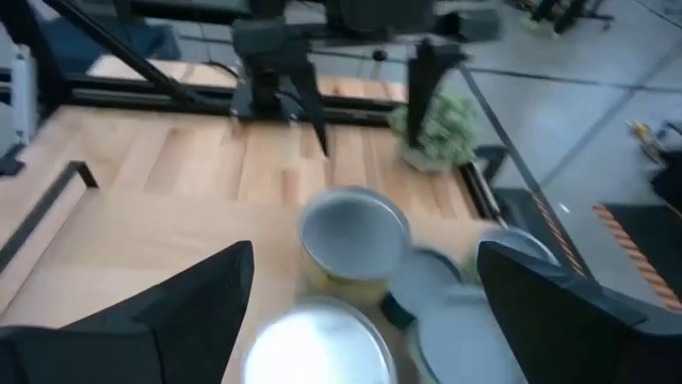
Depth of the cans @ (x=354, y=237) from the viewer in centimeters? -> around 21.3 centimeters
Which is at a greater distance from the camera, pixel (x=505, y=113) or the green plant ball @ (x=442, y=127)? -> pixel (x=505, y=113)
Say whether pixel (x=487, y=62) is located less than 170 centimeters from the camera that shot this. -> no
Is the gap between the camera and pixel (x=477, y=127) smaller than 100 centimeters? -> yes
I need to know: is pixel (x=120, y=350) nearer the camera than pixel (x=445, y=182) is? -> yes
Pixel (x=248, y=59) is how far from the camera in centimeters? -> around 22.4 centimeters
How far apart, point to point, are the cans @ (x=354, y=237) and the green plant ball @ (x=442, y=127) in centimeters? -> around 37.3 centimeters
